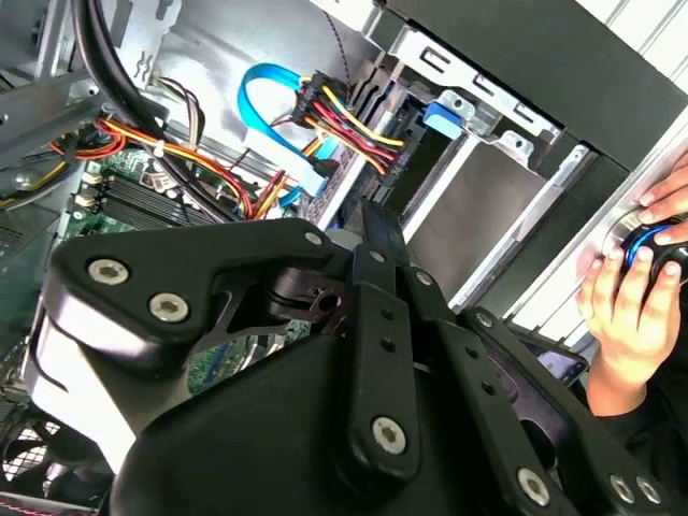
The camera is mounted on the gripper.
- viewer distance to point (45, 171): 31.3 cm
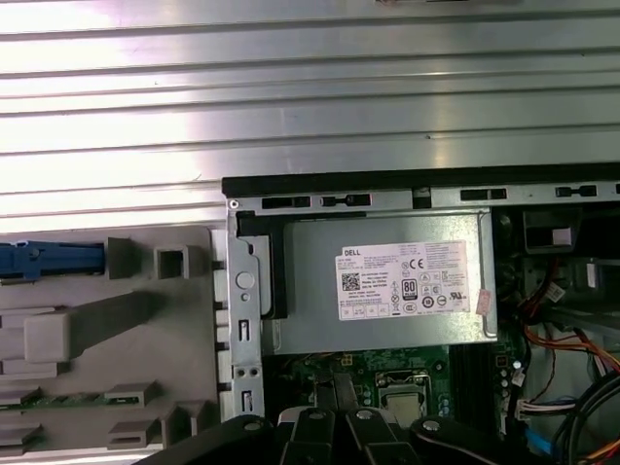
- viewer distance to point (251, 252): 20.8 cm
